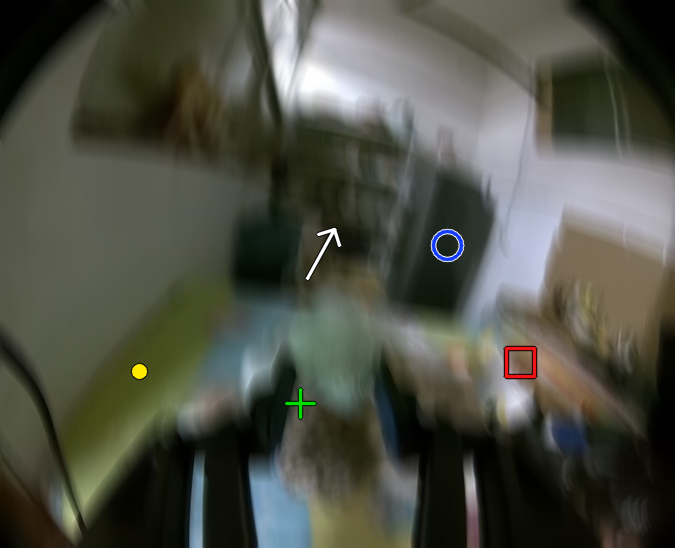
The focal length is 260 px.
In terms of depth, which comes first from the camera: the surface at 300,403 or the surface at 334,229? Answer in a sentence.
That's the surface at 300,403.
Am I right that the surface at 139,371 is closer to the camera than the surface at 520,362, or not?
Yes.
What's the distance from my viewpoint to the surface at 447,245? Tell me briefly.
Somewhere near 1973 millimetres.
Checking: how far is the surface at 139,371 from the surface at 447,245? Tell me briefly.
roughly 2148 millimetres
